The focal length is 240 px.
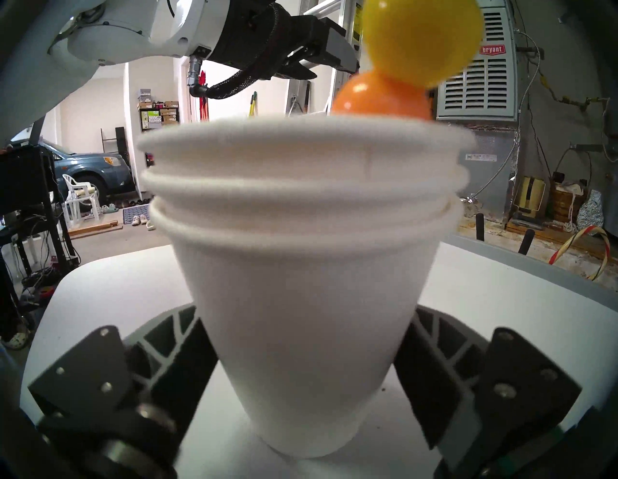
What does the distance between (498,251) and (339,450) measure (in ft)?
0.919

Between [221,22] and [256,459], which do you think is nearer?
[256,459]

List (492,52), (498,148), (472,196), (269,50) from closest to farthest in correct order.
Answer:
1. (269,50)
2. (492,52)
3. (498,148)
4. (472,196)

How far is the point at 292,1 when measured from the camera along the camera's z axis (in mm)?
1449

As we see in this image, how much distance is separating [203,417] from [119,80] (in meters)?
7.246

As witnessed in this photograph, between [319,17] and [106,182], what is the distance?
5032 mm

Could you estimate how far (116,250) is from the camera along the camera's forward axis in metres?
2.285

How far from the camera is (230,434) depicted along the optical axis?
9.3 centimetres

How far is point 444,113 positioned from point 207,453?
1306 millimetres

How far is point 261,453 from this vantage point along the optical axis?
86mm

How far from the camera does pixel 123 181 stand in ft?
14.853

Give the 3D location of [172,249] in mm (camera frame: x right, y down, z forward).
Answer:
(-172, 20, 293)

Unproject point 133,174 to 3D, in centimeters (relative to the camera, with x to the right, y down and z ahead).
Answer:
(-385.6, -134.4, 486.2)

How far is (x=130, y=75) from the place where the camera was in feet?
12.237

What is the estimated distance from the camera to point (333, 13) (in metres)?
1.146

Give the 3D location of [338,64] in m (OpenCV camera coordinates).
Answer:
(0.035, -0.179, 0.231)

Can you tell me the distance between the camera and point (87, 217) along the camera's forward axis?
134.38 inches

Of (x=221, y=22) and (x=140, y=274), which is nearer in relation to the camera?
(x=221, y=22)

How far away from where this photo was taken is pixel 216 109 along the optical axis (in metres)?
2.855

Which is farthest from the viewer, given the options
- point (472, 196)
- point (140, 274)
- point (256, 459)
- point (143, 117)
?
point (143, 117)

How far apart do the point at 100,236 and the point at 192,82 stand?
11.639ft

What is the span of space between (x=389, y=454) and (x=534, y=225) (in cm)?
124.3

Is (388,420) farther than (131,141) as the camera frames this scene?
No
